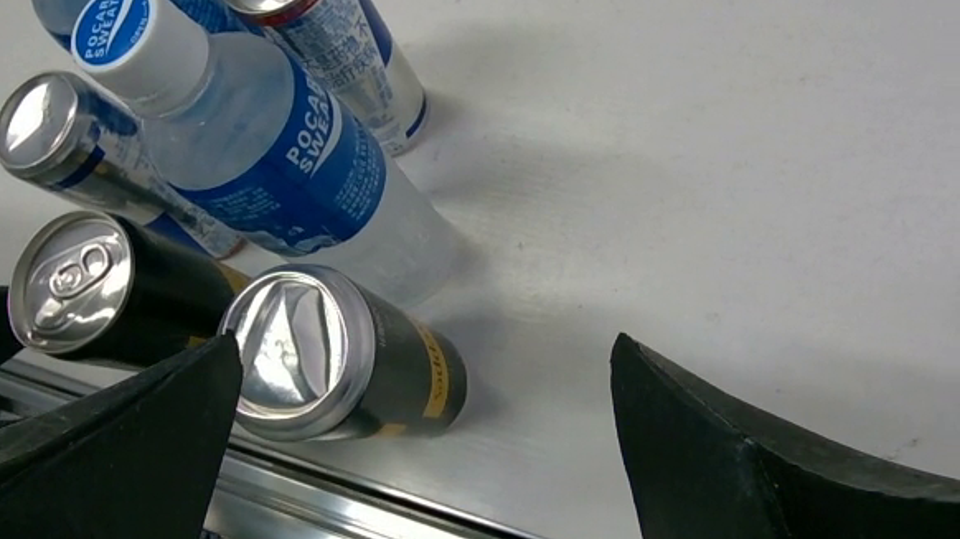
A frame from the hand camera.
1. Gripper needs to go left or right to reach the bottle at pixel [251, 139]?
Left
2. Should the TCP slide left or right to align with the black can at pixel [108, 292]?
Left
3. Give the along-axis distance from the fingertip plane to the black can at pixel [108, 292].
Approximately 5.8cm
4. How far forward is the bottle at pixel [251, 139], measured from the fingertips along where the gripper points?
Approximately 7.9cm
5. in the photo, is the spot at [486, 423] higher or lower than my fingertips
Lower
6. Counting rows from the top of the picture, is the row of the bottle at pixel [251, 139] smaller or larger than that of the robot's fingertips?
Smaller
